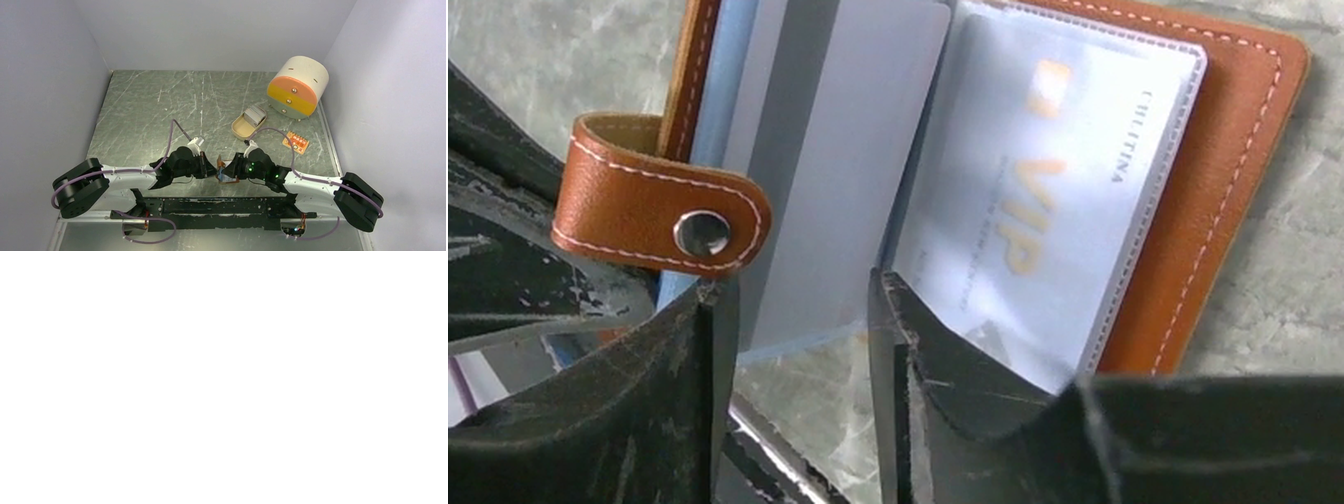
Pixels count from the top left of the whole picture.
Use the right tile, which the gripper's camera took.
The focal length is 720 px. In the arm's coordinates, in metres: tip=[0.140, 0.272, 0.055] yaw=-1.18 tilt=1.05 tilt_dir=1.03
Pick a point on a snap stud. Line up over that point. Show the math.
Snap stud: at (700, 233)
Where the gripper would land: (922, 260)
Gap right in the image ≈ 0.005 m, after correcting for the viewing angle (in raw pixels, the point is left of the landing spot)
Gap up in the image ≈ 0.014 m
Image right, in the arm's axes = (cos(yaw), sin(yaw)) = (cos(-1.18), sin(-1.18)) = (0.381, -0.925)
Image up, in the arm's axes = (-sin(yaw), cos(yaw)) = (0.925, 0.381)
Move = gap right · image right + gap up · image up = 0.005 · (0.381, -0.925) + 0.014 · (0.925, 0.381) = (0.015, 0.001) m
Goal = tip + move = (0.140, 0.272) + (0.015, 0.001) = (0.155, 0.273) m
Distance to move = √(0.015² + 0.001²) = 0.015 m
Already lined up (within 0.02 m)? 0.015 < 0.02, so yes
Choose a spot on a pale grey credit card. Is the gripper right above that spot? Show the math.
Pale grey credit card: at (845, 134)
Where the gripper would land: (922, 260)
Gap right in the image ≈ 0.001 m
Gap up in the image ≈ 0.031 m
Image right, in the arm's axes = (cos(yaw), sin(yaw)) = (cos(-1.18), sin(-1.18)) = (0.381, -0.925)
Image up, in the arm's axes = (-sin(yaw), cos(yaw)) = (0.925, 0.381)
Move = gap right · image right + gap up · image up = 0.001 · (0.381, -0.925) + 0.031 · (0.925, 0.381) = (0.029, 0.011) m
Goal = tip + move = (0.140, 0.272) + (0.029, 0.011) = (0.169, 0.283) m
Distance to move = √(0.029² + 0.011²) = 0.031 m
Lined up (within 0.02 m)? 0.031 ≥ 0.02, so no
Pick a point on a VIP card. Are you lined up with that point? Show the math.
VIP card: at (1042, 184)
Where the gripper would land: (922, 260)
Gap right in the image ≈ 0.033 m
Gap up in the image ≈ 0.021 m
Image right, in the arm's axes = (cos(yaw), sin(yaw)) = (cos(-1.18), sin(-1.18)) = (0.381, -0.925)
Image up, in the arm's axes = (-sin(yaw), cos(yaw)) = (0.925, 0.381)
Move = gap right · image right + gap up · image up = 0.033 · (0.381, -0.925) + 0.021 · (0.925, 0.381) = (0.032, -0.023) m
Goal = tip + move = (0.140, 0.272) + (0.032, -0.023) = (0.172, 0.249) m
Distance to move = √(0.032² + (-0.023)²) = 0.039 m
Lined up (within 0.02 m)? 0.039 ≥ 0.02, so no
